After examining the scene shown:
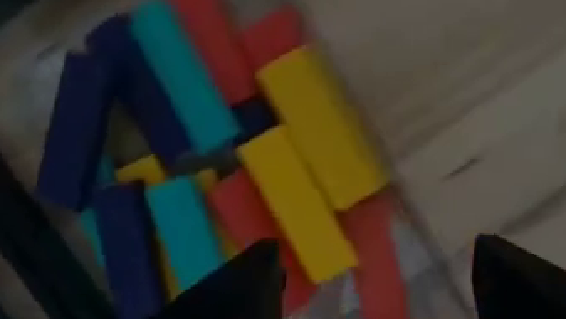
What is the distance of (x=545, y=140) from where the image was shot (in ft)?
0.885

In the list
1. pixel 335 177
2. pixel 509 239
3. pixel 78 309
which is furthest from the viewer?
pixel 78 309

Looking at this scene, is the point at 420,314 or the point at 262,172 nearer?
the point at 262,172

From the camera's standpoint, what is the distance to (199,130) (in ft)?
0.870

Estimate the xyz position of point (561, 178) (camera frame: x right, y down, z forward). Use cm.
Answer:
(14.5, 1.0, 27.0)

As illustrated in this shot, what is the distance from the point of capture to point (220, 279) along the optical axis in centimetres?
8.5

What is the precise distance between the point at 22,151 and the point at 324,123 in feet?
0.558

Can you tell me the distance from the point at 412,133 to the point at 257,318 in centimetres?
21.3

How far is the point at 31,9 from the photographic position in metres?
0.300

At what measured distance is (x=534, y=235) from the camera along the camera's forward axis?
0.274 meters

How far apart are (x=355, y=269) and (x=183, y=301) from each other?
204 millimetres

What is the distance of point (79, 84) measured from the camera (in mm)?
269

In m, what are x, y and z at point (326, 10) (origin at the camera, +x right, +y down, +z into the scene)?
(0.023, -0.076, 0.280)

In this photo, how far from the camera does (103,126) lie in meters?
0.273

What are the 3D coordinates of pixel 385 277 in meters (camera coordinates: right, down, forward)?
(0.052, 0.060, 0.272)

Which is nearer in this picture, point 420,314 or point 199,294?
point 199,294

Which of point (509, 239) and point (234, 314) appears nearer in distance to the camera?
point (234, 314)

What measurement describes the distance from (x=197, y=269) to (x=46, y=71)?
13.6 cm

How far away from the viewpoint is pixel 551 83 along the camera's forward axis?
267 mm

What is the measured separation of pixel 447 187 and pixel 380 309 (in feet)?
0.238

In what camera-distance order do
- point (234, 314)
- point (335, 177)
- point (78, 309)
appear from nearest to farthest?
1. point (234, 314)
2. point (335, 177)
3. point (78, 309)

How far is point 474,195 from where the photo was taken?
27.7 cm
